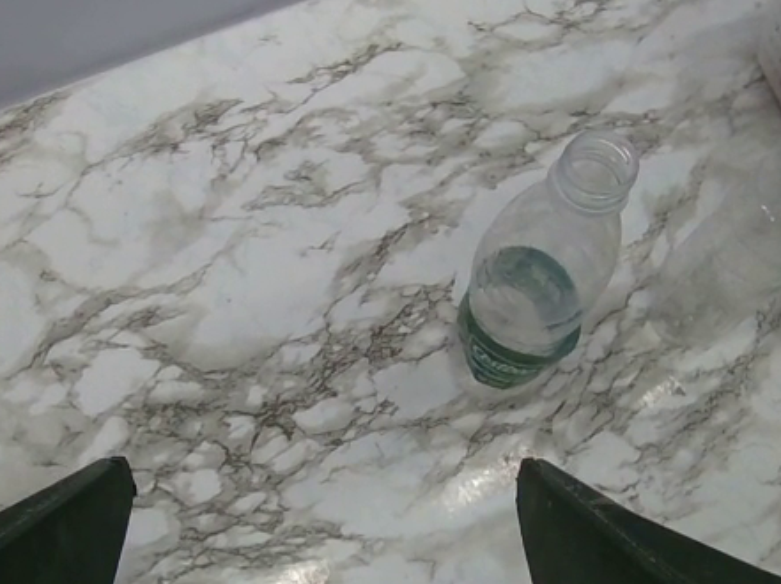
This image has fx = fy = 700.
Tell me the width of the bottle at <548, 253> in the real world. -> 6.1 centimeters
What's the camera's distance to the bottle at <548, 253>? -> 29.9 centimeters
